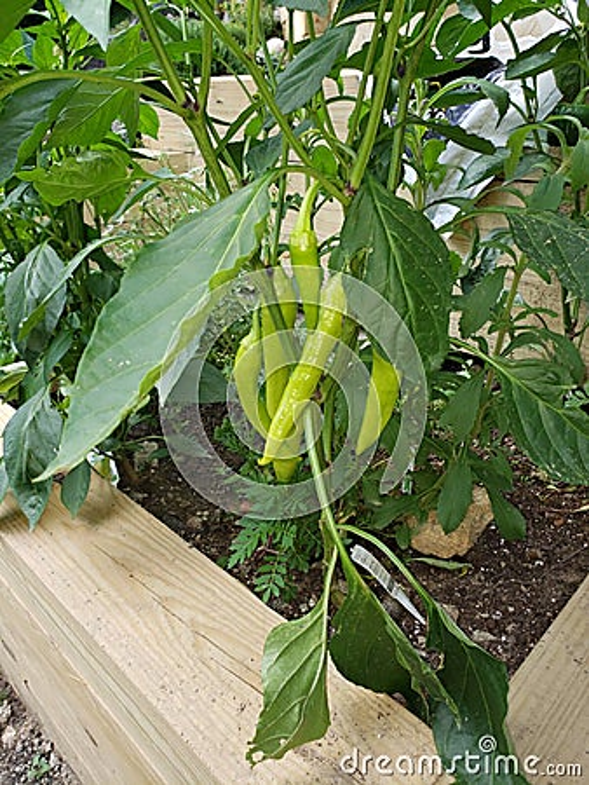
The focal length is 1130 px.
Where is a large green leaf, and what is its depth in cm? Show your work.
Pixel: (157, 316)
Opposite edges: (46, 473), (258, 180)
Apparent size = sqrt((258 - 46)**2 + (473 - 180)**2) = 362 px
True size ~ 16.6 cm
Depth = focal length * true size / apparent size = 1130 * 16.6 / 362 = 51.8 cm
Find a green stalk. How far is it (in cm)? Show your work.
Pixel: (323, 489)
Opposite edges: (307, 409), (345, 560)
Apparent size = sqrt((345 - 307)**2 + (560 - 409)**2) = 156 px
True size ~ 9.4 cm
Depth = focal length * true size / apparent size = 1130 * 9.4 / 156 = 68.1 cm
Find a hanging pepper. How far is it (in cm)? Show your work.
Pixel: (279, 361)
Opposite edges: (277, 267), (281, 482)
Apparent size = sqrt((281 - 277)**2 + (482 - 267)**2) = 215 px
True size ~ 12.9 cm
Depth = focal length * true size / apparent size = 1130 * 12.9 / 215 = 67.8 cm
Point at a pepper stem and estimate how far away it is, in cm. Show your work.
Pixel: (307, 210)
Opposite edges: (300, 231), (316, 182)
Apparent size = sqrt((316 - 300)**2 + (231 - 182)**2) = 52 px
True size ~ 2.9 cm
Depth = focal length * true size / apparent size = 1130 * 2.9 / 52 = 63.0 cm
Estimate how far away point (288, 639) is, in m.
0.668
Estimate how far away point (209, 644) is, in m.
0.789
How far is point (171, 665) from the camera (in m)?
0.776
